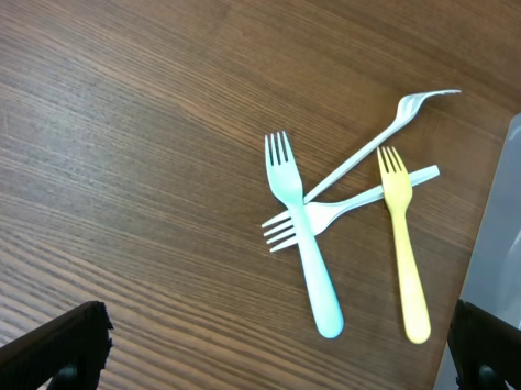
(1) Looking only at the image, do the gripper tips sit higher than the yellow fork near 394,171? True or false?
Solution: false
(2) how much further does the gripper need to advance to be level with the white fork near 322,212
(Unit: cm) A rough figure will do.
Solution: 17 cm
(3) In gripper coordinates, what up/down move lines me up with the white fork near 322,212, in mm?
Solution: 61 mm down
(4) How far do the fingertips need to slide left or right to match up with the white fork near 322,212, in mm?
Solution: 32 mm right
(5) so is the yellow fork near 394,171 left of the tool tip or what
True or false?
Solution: false
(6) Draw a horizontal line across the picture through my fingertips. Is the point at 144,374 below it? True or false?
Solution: true
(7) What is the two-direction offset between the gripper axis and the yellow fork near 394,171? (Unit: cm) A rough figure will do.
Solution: 9 cm right; 4 cm down
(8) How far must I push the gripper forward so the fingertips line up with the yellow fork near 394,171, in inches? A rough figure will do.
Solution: 8 in
